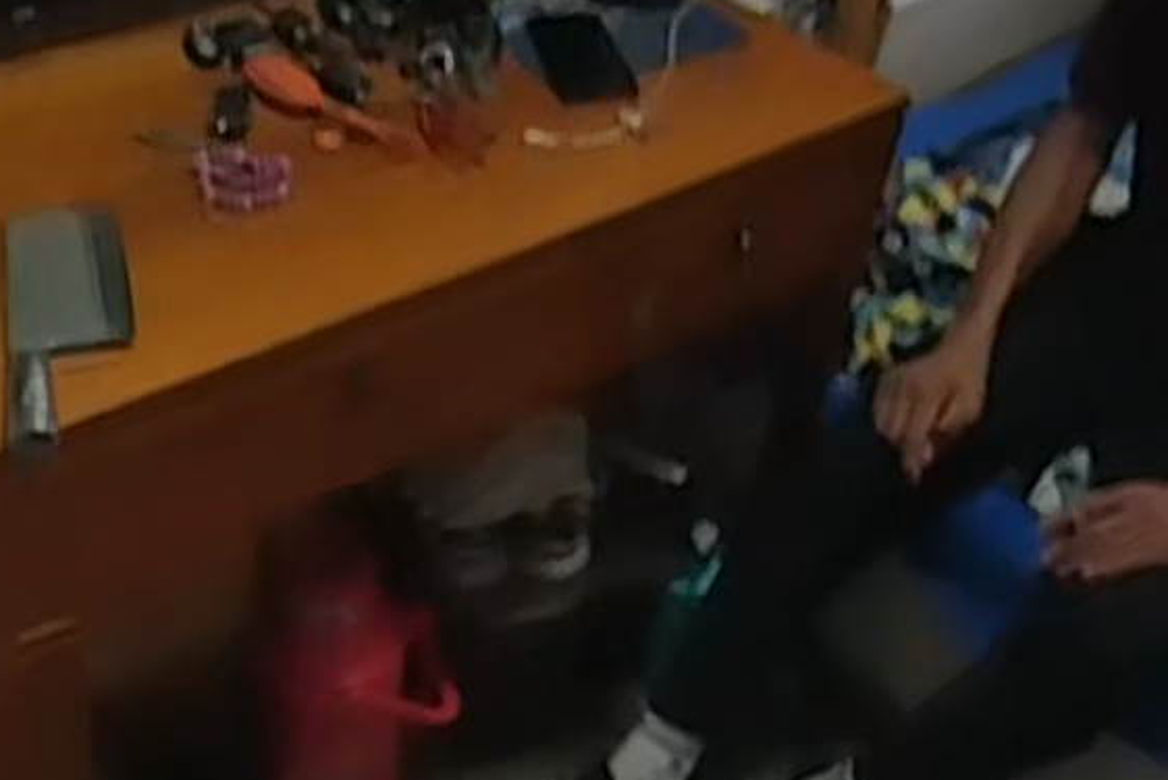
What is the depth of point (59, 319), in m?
1.16
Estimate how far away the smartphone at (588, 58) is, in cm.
151.9
